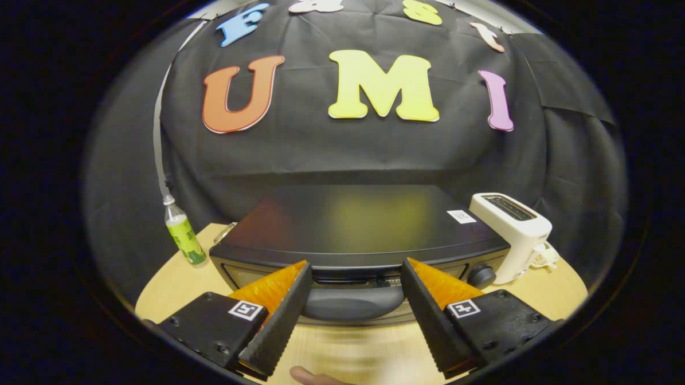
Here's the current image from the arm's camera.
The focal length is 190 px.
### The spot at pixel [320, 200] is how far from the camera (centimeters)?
27.2 centimeters

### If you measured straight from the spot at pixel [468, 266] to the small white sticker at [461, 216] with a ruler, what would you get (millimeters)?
86 millimeters

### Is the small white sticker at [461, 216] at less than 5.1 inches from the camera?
No

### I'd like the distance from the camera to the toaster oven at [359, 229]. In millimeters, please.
191 millimeters

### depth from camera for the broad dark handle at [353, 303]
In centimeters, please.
11.1 centimeters

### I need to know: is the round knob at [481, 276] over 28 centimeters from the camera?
No

